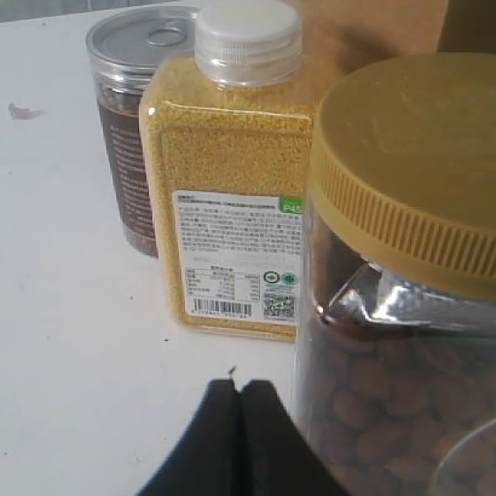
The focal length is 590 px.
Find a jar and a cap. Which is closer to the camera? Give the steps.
Jar: at (459, 368), depth ≈ 15.4 cm
Cap: at (249, 39), depth ≈ 20.6 cm
Compare the depths: 15.4 < 20.6
Closer: jar
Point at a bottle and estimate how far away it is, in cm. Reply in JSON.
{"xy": [228, 111], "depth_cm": 21.8}
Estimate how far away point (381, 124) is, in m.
0.155
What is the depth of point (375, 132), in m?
0.152
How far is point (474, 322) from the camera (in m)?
0.142
